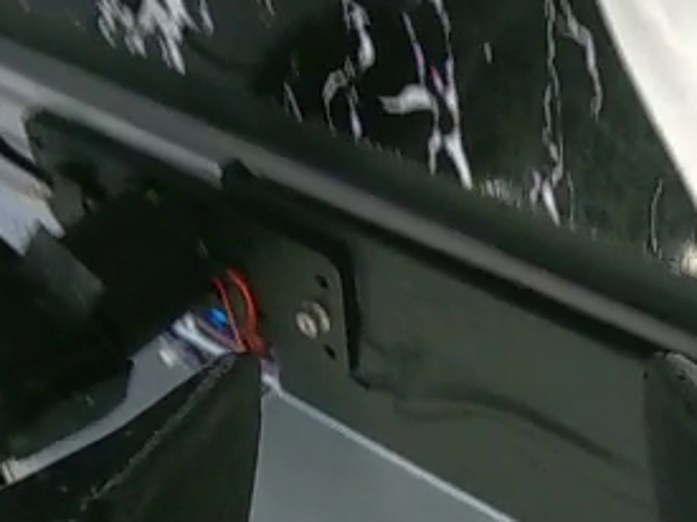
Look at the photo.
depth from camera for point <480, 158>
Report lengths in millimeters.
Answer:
It's 324 millimeters away.
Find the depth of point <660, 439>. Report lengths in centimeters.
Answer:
That's 13.7 centimeters.
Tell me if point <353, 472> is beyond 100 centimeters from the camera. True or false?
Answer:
False.
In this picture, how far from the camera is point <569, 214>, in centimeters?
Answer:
Roughly 31.1 centimeters from the viewpoint.
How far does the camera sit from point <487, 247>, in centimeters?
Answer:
The camera is 35.5 centimeters from point <487, 247>.
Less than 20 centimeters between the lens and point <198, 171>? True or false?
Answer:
False.
